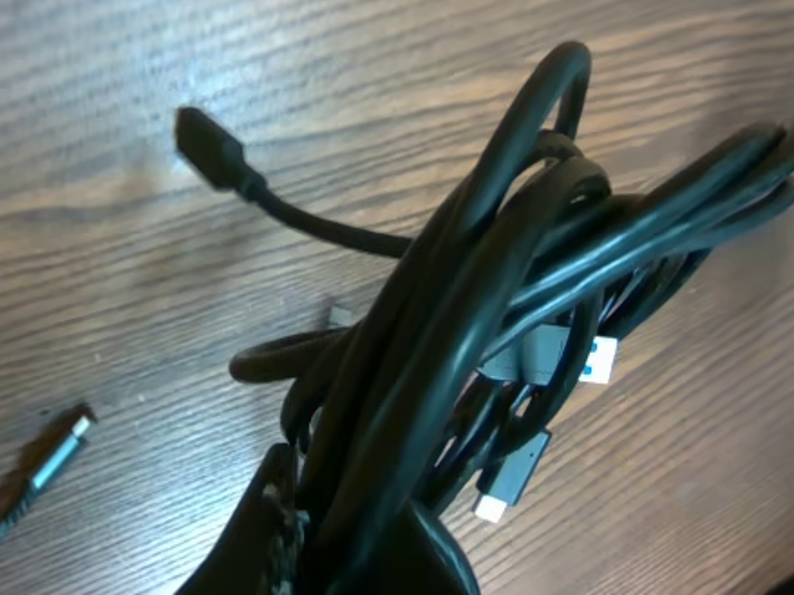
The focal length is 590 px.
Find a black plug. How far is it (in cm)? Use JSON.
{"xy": [212, 151], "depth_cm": 22.1}
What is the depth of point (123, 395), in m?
0.22
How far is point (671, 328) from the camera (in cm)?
31.7
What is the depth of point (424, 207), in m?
0.25
